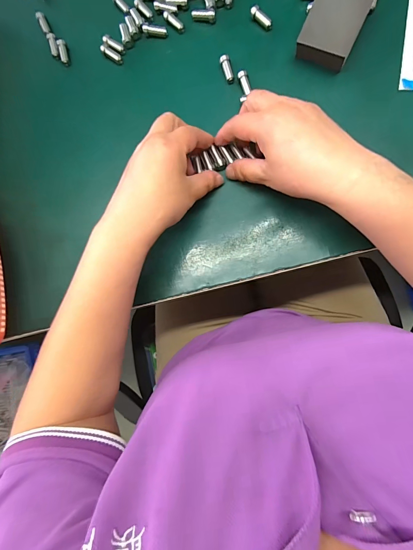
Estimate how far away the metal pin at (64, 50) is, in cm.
34.7
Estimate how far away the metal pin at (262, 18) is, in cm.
31.8
